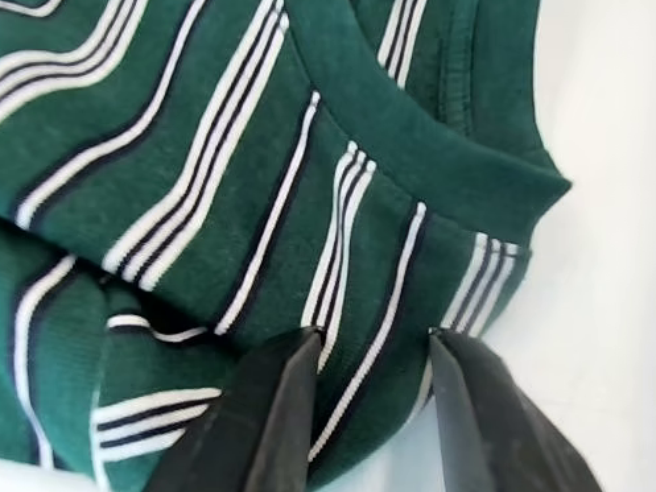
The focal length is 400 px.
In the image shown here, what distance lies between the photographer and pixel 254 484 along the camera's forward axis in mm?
53

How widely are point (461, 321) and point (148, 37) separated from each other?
0.361 feet

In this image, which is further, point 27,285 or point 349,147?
point 349,147

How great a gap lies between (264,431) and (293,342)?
0.024 metres

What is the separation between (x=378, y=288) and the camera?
0.100 meters

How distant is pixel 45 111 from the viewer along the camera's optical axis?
0.311 feet

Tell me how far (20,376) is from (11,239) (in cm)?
2.8

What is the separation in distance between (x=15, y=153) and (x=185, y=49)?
5.1 cm

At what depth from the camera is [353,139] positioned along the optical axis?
11.6 cm

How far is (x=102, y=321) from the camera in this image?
84 millimetres

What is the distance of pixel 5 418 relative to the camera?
8.7 centimetres

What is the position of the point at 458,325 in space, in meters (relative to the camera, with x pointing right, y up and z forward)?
(0.034, -0.020, 0.099)

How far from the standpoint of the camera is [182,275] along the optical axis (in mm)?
91

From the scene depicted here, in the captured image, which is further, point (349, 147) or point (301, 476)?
point (349, 147)

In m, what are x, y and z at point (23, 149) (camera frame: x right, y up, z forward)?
(-0.061, 0.019, 0.089)

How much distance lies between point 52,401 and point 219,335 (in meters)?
0.034

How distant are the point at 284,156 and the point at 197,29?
41mm

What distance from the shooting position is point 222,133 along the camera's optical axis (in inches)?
4.34

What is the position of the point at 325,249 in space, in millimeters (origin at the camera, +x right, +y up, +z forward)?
(-1, -1, 104)

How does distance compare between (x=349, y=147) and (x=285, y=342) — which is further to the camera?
(x=349, y=147)

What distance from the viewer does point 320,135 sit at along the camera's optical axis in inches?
4.58
